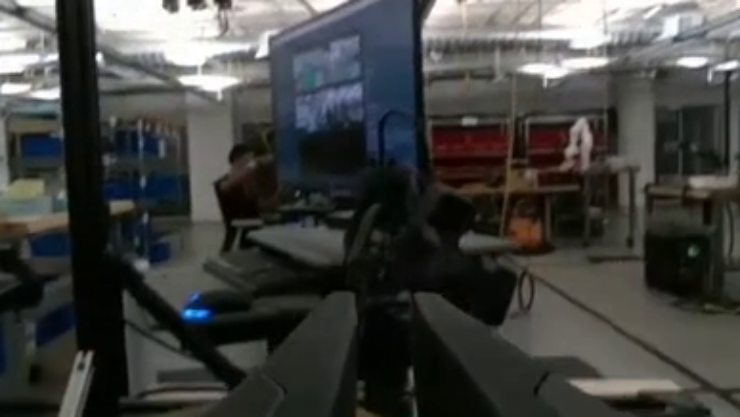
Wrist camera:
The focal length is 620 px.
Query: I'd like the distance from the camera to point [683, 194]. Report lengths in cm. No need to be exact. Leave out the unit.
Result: 474
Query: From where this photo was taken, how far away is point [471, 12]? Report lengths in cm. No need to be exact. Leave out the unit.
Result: 521
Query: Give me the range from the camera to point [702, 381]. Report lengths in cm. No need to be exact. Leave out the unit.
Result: 309
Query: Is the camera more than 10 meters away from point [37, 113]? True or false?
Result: false
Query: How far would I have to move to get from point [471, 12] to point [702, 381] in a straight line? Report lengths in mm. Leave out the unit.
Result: 3339
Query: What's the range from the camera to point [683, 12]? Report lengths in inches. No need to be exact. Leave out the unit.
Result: 211
